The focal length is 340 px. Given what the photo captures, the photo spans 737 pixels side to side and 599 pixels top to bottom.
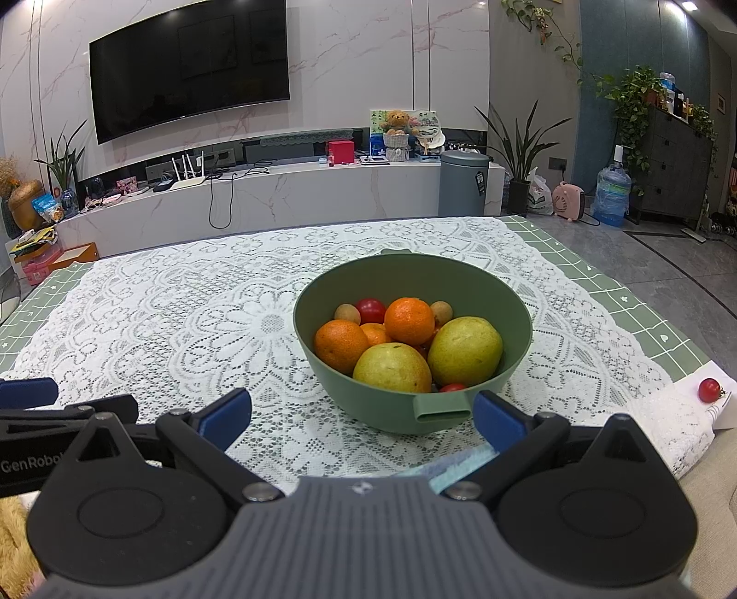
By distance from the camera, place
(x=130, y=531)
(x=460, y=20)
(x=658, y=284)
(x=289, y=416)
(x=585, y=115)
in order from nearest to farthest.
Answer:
(x=130, y=531) → (x=289, y=416) → (x=658, y=284) → (x=460, y=20) → (x=585, y=115)

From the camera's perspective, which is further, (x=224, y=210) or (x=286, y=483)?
(x=224, y=210)

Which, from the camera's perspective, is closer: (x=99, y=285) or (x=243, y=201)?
(x=99, y=285)

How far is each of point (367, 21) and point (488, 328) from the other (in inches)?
78.65

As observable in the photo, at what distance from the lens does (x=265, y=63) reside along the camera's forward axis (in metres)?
1.439

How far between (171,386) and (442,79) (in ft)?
6.886

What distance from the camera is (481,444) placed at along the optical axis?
0.256 metres

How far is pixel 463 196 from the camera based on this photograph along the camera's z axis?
1.614 metres

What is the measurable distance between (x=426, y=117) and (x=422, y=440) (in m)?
1.975

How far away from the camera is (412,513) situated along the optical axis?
0.052 metres

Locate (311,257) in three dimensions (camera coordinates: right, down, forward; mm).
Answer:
(-83, -86, 555)

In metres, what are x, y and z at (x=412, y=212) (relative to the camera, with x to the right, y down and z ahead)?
(0.273, -0.542, 1.862)

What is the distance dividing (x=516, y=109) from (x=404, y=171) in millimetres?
950

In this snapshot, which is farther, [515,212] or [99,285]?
[515,212]

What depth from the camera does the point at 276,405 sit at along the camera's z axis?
301mm

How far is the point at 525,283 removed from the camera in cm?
46.4

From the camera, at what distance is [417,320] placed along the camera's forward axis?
30.3 centimetres

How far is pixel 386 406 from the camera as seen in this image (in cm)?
21.8

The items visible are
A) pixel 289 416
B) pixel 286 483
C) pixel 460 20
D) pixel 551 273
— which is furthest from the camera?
pixel 460 20

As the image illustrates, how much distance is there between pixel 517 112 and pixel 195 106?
1954 millimetres

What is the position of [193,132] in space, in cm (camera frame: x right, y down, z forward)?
(-98.2, -102.9, 164.2)

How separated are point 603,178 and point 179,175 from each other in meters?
2.757

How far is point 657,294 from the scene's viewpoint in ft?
3.942
